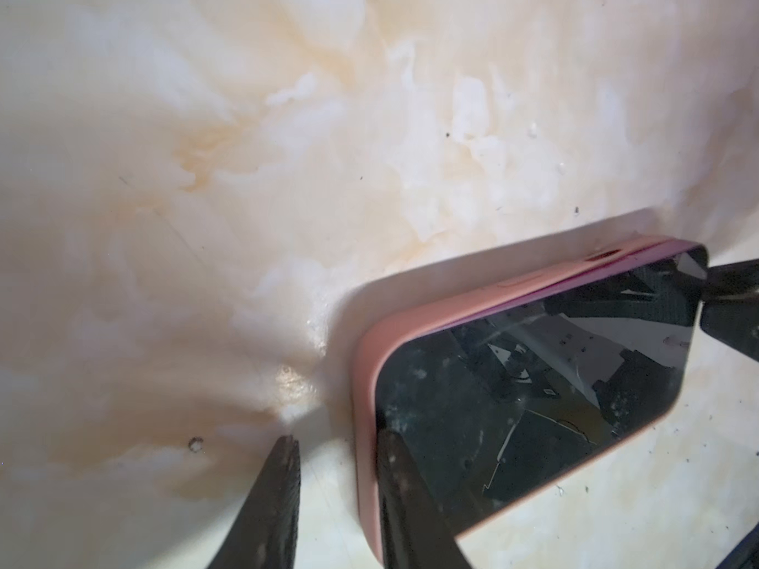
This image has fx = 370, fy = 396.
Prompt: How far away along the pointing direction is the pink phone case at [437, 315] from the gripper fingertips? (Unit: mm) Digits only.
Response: 20

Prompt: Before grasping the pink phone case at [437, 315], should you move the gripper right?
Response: Yes.

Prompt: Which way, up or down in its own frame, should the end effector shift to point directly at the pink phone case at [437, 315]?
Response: up

